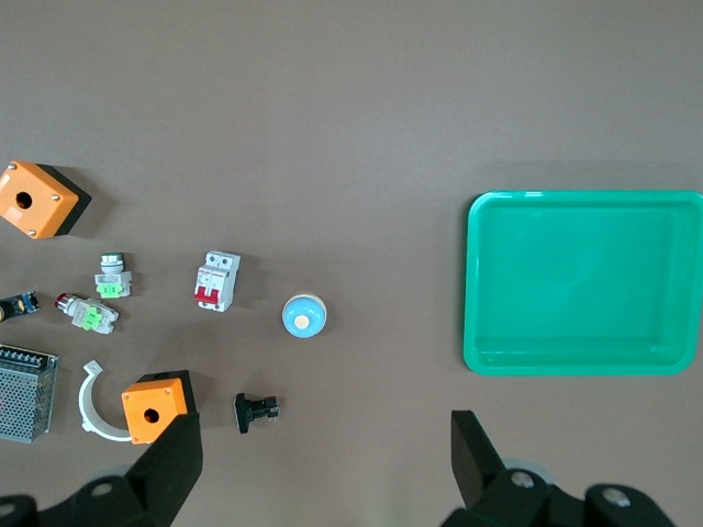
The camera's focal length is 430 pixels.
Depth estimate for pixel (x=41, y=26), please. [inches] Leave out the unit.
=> 22.5
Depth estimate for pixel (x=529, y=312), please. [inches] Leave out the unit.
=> 24.6
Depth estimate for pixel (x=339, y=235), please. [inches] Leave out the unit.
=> 24.1
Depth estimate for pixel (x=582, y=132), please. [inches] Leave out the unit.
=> 23.1
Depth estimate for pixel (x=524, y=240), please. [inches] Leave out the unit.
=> 24.0
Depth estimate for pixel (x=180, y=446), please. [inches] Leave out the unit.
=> 5.2
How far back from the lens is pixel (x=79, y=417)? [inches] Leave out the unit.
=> 26.0
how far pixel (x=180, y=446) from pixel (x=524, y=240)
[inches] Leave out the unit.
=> 22.4
